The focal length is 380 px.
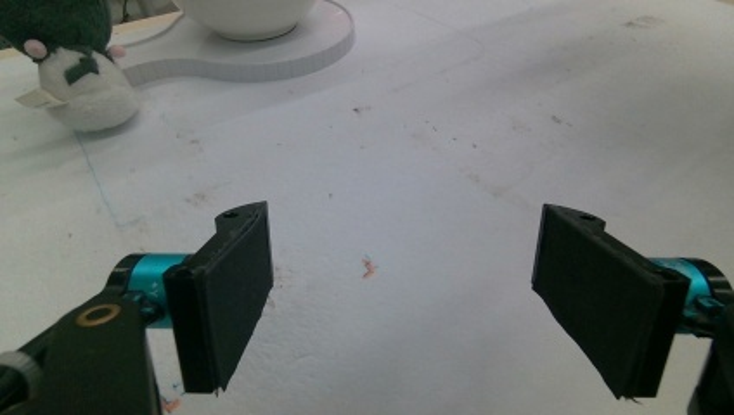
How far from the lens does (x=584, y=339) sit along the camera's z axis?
0.084 m

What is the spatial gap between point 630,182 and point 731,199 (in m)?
0.056

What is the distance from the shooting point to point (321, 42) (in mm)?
340

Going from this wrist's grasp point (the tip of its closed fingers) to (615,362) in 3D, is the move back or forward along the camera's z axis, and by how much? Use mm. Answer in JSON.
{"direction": "back", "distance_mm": 40}

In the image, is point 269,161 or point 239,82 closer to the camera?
point 269,161

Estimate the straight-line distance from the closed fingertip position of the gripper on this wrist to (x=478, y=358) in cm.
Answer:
7.8

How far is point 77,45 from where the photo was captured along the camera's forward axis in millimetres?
227

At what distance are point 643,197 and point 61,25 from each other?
1.182 feet

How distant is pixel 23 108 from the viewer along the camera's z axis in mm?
287

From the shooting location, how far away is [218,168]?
0.238 meters

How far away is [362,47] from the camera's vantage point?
0.374 meters

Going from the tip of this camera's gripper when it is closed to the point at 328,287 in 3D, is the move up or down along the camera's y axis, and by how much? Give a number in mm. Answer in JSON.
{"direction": "down", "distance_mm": 30}

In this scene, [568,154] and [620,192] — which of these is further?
[568,154]

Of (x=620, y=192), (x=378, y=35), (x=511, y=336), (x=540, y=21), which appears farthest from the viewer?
(x=540, y=21)

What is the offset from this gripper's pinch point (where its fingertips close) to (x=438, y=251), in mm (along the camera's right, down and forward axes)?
(27, 15, 81)

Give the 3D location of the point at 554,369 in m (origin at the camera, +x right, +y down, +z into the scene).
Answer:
(0.077, 0.066, 0.152)

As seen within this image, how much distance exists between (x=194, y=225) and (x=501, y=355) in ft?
0.542

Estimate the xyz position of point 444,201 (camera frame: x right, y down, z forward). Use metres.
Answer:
(0.045, -0.004, 0.221)

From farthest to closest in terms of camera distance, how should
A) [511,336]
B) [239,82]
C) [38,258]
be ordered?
1. [239,82]
2. [38,258]
3. [511,336]

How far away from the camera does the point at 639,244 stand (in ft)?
0.656

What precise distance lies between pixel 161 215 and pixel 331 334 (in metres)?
0.121

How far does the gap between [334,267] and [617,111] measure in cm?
26.2

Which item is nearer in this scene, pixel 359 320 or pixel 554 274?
pixel 554 274

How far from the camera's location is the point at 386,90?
1.035 ft

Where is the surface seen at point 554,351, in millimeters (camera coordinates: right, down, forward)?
(79, 61, 157)

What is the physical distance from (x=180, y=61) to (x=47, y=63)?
106 mm

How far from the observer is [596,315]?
0.079 meters
